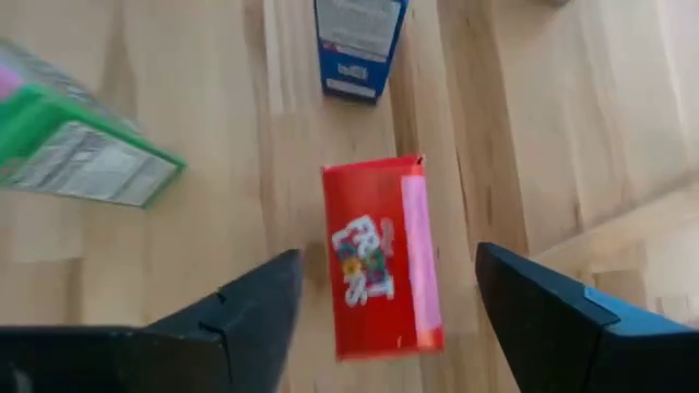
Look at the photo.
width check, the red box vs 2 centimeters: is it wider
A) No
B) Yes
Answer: B
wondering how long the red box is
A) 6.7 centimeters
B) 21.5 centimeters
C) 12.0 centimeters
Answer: A
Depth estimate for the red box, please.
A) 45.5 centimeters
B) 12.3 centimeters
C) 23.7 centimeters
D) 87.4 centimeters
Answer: B
